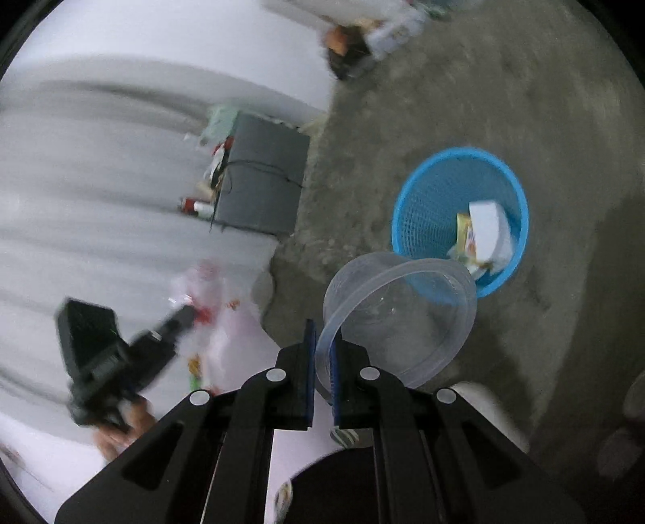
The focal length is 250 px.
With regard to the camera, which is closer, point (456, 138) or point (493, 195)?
point (493, 195)

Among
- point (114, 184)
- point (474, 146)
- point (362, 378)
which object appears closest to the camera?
point (362, 378)

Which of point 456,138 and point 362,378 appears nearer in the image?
point 362,378

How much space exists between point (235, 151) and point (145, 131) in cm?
60.4

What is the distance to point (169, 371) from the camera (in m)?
1.12

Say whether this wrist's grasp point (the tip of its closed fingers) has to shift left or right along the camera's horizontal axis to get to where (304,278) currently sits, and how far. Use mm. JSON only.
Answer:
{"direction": "left", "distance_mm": 67}

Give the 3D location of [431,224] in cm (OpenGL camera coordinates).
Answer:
(23.2, 8.8, -47.3)

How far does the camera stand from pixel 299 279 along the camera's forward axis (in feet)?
3.71

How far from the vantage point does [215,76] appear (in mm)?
824

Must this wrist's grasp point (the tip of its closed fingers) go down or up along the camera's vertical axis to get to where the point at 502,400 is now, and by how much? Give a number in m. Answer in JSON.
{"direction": "down", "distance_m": 0.248}

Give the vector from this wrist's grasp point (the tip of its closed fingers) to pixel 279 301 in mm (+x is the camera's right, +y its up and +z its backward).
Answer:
(-211, -141, -1146)

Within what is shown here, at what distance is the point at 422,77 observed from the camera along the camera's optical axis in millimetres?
624

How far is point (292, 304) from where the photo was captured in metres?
1.16

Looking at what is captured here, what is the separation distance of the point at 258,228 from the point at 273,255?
276mm

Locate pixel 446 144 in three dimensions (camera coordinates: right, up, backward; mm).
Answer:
(351, 341, -564)

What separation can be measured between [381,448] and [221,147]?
4.226ft

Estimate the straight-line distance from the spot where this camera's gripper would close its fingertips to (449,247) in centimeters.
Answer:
47.6

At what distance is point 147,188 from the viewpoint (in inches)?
40.71

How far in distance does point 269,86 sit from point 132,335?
1.44m

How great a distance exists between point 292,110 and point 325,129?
22.1cm

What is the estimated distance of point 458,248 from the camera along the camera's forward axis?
0.43 meters

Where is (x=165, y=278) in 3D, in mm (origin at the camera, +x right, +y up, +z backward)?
(-769, -56, -1067)

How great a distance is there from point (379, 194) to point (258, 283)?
2.775ft

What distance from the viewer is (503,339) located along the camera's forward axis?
0.40 metres

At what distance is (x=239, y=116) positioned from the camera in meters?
1.00

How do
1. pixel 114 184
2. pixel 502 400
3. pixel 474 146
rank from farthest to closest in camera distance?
pixel 114 184 → pixel 474 146 → pixel 502 400
